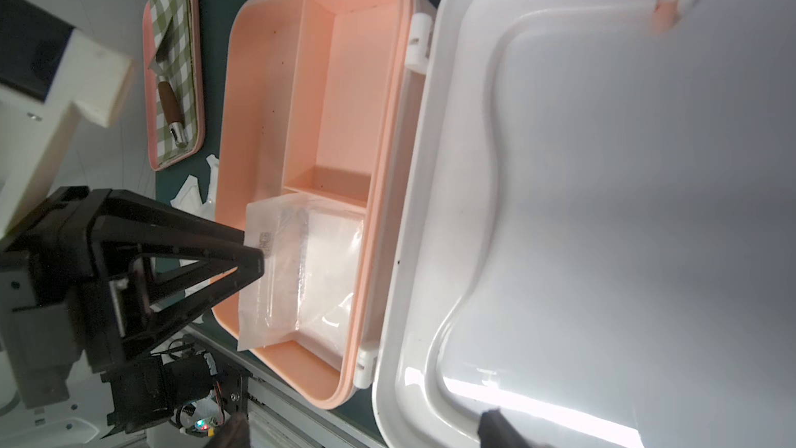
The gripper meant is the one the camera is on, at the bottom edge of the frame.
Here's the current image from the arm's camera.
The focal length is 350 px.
What advance is still needed to bring the fingertips level with the lid seen at (x=616, y=294) in cm? about 5.0 cm
For the fingers to point straight at the lid seen at (x=616, y=294), how much horizontal and vertical travel is needed in cm? 10.1 cm right, then 1.0 cm up
